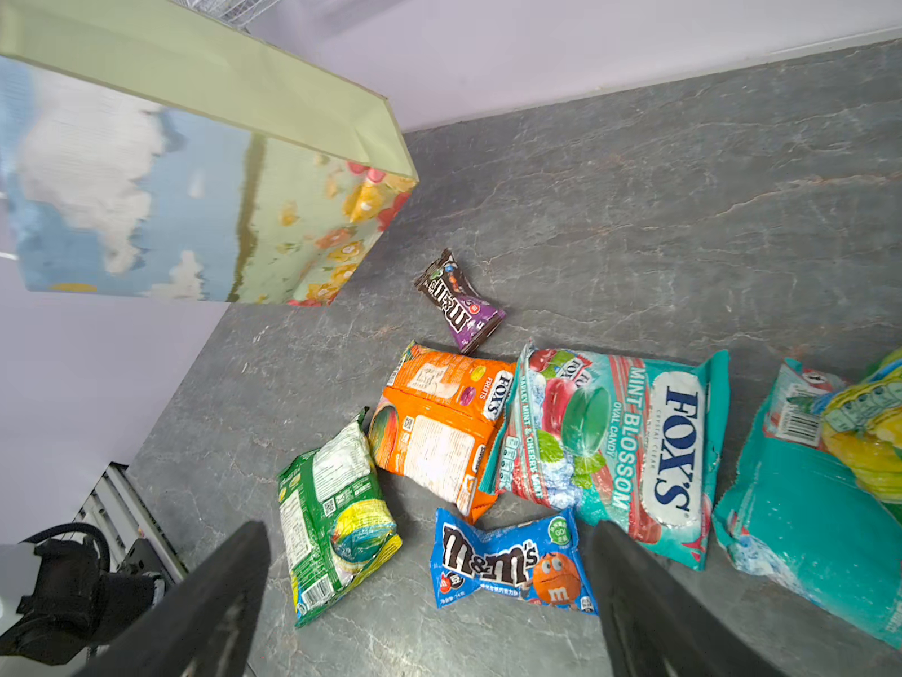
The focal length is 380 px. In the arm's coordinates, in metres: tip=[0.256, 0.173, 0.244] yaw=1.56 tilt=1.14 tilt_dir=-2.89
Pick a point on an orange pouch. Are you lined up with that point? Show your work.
Orange pouch: at (438, 417)
Going straight down, the gripper lands at: (589, 589)
Error right in the picture ≈ -0.094 m
Error up in the picture ≈ 0.121 m
Picture right, in the arm's axes = (cos(yaw), sin(yaw)) = (cos(1.56), sin(1.56)) = (0.011, 1.000)
Picture up, in the arm's axes = (-sin(yaw), cos(yaw)) = (-1.000, 0.011)
Move = error right · picture right + error up · picture up = -0.094 · (0.011, 1.000) + 0.121 · (-1.000, 0.011) = (-0.122, -0.093) m
Target = tip + move = (0.256, 0.173) + (-0.122, -0.093) = (0.134, 0.080) m
Length of the move = √((-0.122)² + (-0.093)²) = 0.153 m
Lined up (within 0.02 m)? 0.153 ≥ 0.02, so no
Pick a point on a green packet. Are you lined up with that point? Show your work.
Green packet: at (340, 537)
Going straight down, the gripper lands at: (589, 589)
Error right in the picture ≈ -0.197 m
Error up in the picture ≈ 0.036 m
Picture right, in the arm's axes = (cos(yaw), sin(yaw)) = (cos(1.56), sin(1.56)) = (0.011, 1.000)
Picture up, in the arm's axes = (-sin(yaw), cos(yaw)) = (-1.000, 0.011)
Move = error right · picture right + error up · picture up = -0.197 · (0.011, 1.000) + 0.036 · (-1.000, 0.011) = (-0.038, -0.197) m
Target = tip + move = (0.256, 0.173) + (-0.038, -0.197) = (0.218, -0.024) m
Length of the move = √((-0.038)² + (-0.197)²) = 0.201 m
Lined up (within 0.02 m)? 0.201 ≥ 0.02, so no
